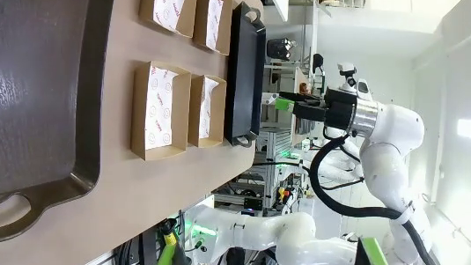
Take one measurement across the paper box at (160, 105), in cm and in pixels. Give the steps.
Actual span ≈ 15.7 cm
Edges: (157, 158), (163, 62)
Apparent span = √((163 − 157)² + (158 − 62)²) = 96 px
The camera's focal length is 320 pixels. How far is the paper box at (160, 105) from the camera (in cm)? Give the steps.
Depth = focal length × actual span / apparent span = 320 × 15.7 / 96 = 52.3 cm
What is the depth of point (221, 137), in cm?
77.4
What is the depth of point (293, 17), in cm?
383.1
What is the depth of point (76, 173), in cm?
32.4
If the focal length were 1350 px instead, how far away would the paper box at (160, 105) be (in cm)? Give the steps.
Depth = focal length × actual span / apparent span = 1350 × 15.7 / 96 = 220.8 cm
